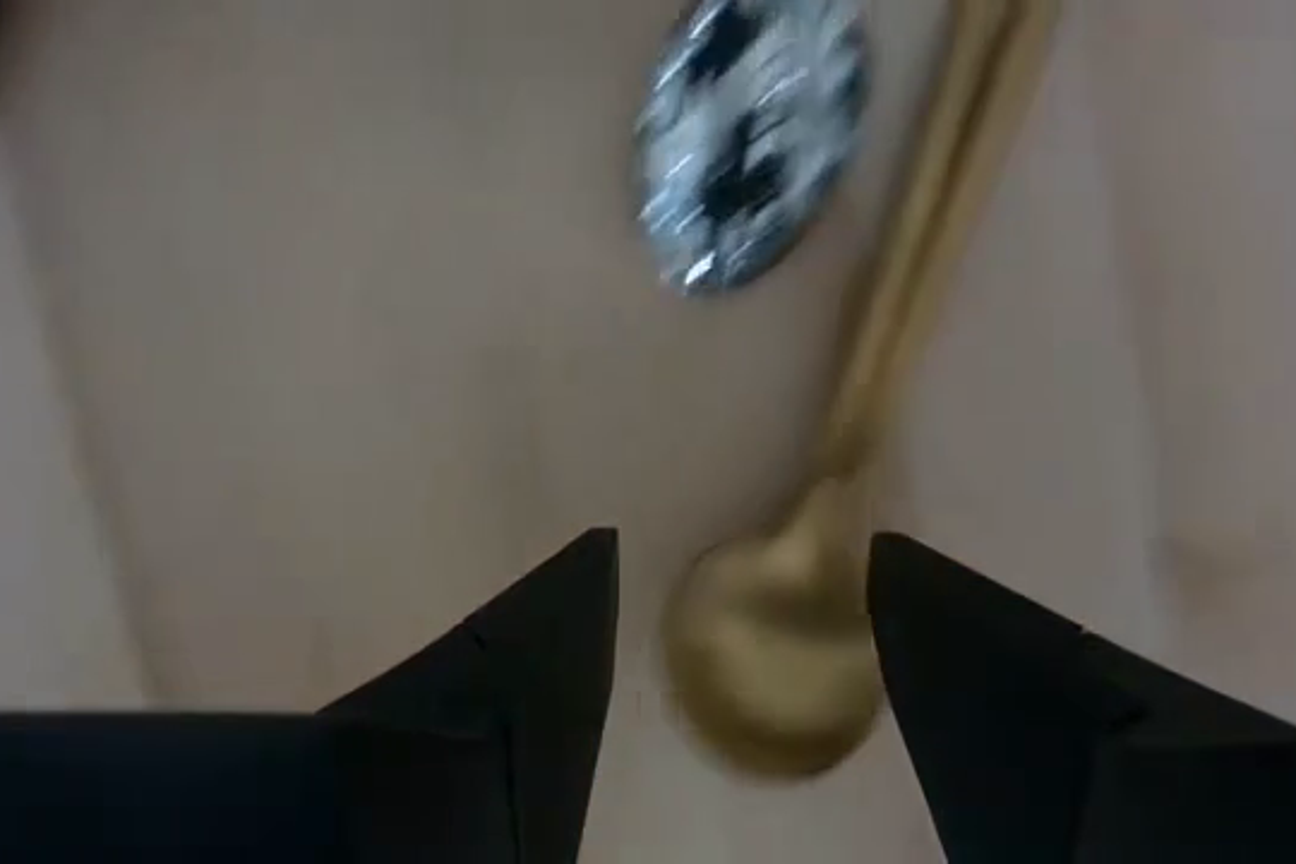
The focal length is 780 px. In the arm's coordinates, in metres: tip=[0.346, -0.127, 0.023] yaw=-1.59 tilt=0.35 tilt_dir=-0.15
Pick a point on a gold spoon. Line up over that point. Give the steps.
Gold spoon: at (766, 627)
Going straight down, the gripper lands at: (740, 553)
Offset right in the image ≈ 0.004 m
Offset up in the image ≈ -0.011 m
Image right, in the arm's axes = (cos(yaw), sin(yaw)) = (cos(-1.59), sin(-1.59)) = (-0.019, -1.000)
Image up, in the arm's axes = (-sin(yaw), cos(yaw)) = (1.000, -0.019)
Move = offset right * image right + offset up * image up = 0.004 * (-0.019, -1.000) + (-0.011) * (1.000, -0.019) = (-0.011, -0.004) m
Target = tip + move = (0.346, -0.127) + (-0.011, -0.004) = (0.335, -0.131) m
Distance to move = sqrt((-0.011)^2 + (-0.004)^2) = 0.012 m
Lined up before the move (within 0.02 m)? 0.012 < 0.02, so yes
